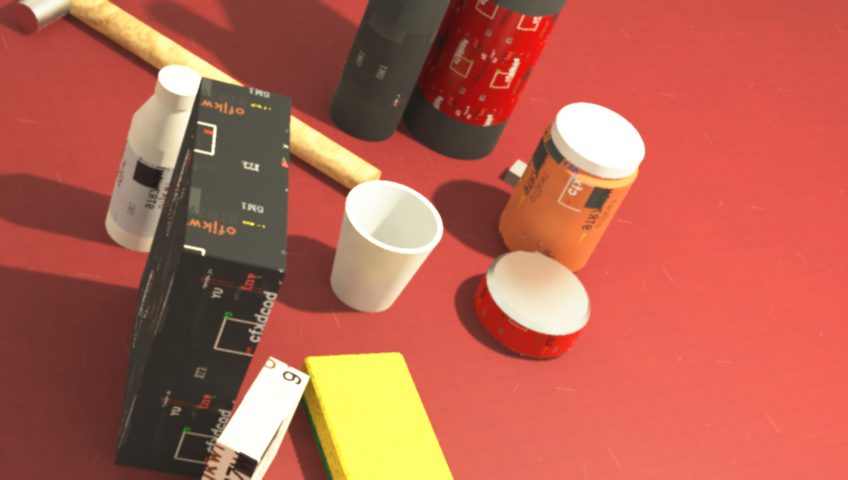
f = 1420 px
camera to the bottle at column 151, row 159 distance pls
[A] 1853 millimeters
[B] 958 millimeters
B
Work out how far the can at column 532, row 304 is from the camera's viewpoint.
[A] 1062 millimeters
[B] 502 millimeters
[C] 730 millimeters
[D] 345 millimeters
A
Kindly provide the distance between the cup at column 376, row 264 and the jar at column 572, row 185.
[A] 374 millimeters
[B] 176 millimeters
[C] 83 millimeters
[D] 39 millimeters
B
How far off is the bottle at column 151, row 159 from the can at column 532, row 304?
[A] 144 millimeters
[B] 302 millimeters
B
